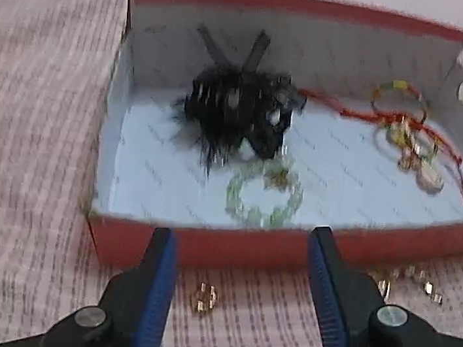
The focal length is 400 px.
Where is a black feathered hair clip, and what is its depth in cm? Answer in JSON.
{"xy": [235, 104], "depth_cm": 24.7}
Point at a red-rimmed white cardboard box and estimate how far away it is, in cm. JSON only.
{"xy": [337, 48], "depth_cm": 28.9}
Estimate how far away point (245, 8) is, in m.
0.263
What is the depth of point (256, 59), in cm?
27.6
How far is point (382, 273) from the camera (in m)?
0.204
